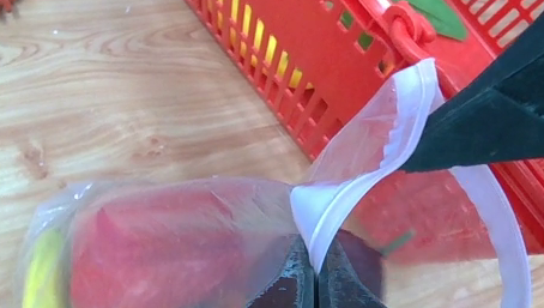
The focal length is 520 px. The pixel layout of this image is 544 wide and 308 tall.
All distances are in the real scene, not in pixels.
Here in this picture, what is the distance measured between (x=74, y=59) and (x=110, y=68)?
0.096ft

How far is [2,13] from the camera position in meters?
0.460

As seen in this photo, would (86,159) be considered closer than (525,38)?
No

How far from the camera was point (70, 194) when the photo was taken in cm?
40.9

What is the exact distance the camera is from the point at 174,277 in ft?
0.910

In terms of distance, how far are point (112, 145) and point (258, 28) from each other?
0.155m

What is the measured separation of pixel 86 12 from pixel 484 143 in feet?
1.321

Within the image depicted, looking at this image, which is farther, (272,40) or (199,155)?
(199,155)

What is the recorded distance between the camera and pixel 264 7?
35.2cm

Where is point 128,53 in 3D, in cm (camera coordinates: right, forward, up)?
(-12.3, 46.9, 8.6)

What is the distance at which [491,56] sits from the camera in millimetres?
543

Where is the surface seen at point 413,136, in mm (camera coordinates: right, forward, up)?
(45, 159, 6)

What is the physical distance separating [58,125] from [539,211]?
1.192ft

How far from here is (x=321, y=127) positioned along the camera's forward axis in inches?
15.22

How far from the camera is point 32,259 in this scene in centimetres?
37.2

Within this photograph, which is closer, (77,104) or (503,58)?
(503,58)

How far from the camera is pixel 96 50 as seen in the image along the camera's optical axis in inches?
18.27

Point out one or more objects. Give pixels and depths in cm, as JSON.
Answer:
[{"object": "red tomato", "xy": [152, 260], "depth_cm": 27.6}]
